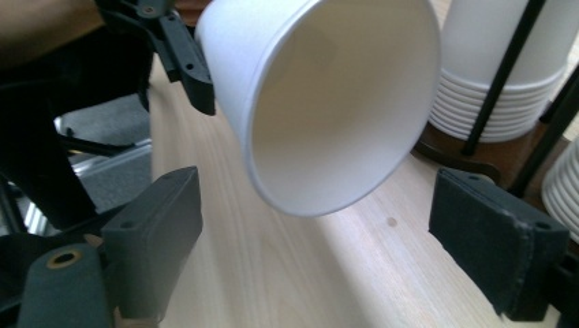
Who's farther from the camera here, pixel x=477, y=265 or pixel x=391, y=250?
1: pixel x=391, y=250
2: pixel x=477, y=265
Answer: 1
From where the camera is, is pixel x=555, y=287 the more distant one compared to pixel x=342, y=40?
1: No
2: Yes
Answer: 1
How far does the camera sit from pixel x=320, y=99?
1: 3 inches
2: 9 inches
3: 5 inches
Answer: 3
Range to pixel x=429, y=41?
1: 4 inches
2: 2 inches
Answer: 1
Judging from the image, how far is pixel x=429, y=41 from pixel x=477, y=265?
1: 5 inches
2: 16 inches
3: 9 inches
4: 3 inches
Answer: 4
Estimate, in the real 3D scene, the distance from pixel x=544, y=235 to pixel x=391, y=250.
1: 10 inches
2: 5 inches
Answer: 2
Distance, pixel x=342, y=40 to pixel x=320, y=99? A rough figure will do.
Answer: 1 inch
